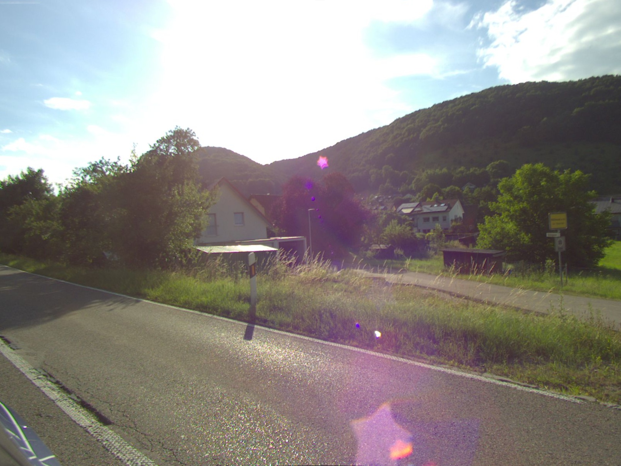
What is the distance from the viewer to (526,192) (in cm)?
3104

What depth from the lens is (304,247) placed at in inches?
1255

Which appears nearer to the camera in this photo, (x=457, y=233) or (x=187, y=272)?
(x=187, y=272)

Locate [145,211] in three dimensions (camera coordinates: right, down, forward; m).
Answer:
(-6.35, -0.79, 15.19)

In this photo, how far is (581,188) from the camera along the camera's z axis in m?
30.6

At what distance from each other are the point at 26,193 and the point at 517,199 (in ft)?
161

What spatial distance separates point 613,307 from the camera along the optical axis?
1030cm

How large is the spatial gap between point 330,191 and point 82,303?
119 ft

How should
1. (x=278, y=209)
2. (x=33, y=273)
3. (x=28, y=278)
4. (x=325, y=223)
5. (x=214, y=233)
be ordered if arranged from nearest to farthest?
1. (x=28, y=278)
2. (x=33, y=273)
3. (x=214, y=233)
4. (x=325, y=223)
5. (x=278, y=209)

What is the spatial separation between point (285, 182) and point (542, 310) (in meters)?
38.3

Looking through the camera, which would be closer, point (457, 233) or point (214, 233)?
point (214, 233)

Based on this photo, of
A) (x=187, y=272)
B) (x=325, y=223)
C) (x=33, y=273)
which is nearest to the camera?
(x=187, y=272)

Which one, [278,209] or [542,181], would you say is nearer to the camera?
[542,181]

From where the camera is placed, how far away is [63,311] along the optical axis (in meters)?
8.03

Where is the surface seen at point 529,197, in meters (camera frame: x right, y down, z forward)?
(17.85, -2.86, 31.03)

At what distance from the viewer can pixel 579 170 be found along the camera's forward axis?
31571 millimetres

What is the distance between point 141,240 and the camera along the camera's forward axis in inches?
637

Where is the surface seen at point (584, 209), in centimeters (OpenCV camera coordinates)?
(2059, -175, 2843)

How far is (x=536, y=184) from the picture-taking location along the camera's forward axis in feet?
103

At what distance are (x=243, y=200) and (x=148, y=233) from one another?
23.9m

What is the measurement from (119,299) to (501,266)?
22.7 metres

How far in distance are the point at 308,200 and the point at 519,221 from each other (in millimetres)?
21601

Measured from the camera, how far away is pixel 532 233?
29.7m
